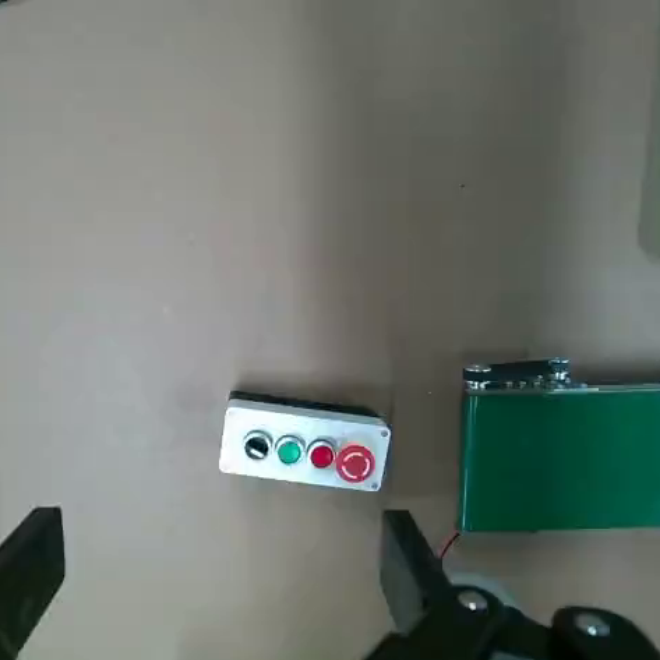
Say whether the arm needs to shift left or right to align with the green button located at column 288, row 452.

right

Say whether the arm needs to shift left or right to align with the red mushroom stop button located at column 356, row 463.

right

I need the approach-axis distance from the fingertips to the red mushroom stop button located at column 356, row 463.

approx. 14.7 inches

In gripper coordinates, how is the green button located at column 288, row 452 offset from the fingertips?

right: 1.4 inches; down: 4.3 inches; forward: 15.0 inches

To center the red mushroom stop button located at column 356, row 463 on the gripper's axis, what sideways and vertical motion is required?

right: 4.1 inches; down: 4.7 inches

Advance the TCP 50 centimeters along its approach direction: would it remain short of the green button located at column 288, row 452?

no

